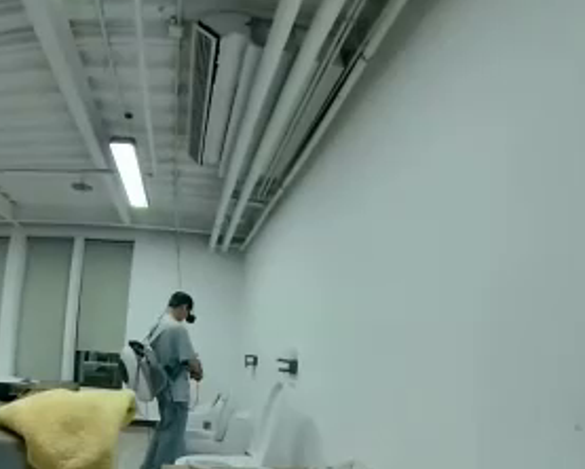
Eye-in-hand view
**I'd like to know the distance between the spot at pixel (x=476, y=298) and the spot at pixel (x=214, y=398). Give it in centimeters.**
My estimate is 328.6 centimeters.

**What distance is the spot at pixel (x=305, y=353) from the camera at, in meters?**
I'd say 1.891 meters.

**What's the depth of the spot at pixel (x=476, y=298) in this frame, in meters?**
Approximately 0.859 meters.

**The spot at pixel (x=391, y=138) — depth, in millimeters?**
Roughly 1442 millimeters from the viewpoint.

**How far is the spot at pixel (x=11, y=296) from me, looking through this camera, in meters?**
3.113 meters, roughly.

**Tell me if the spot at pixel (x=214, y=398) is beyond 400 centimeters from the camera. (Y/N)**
N

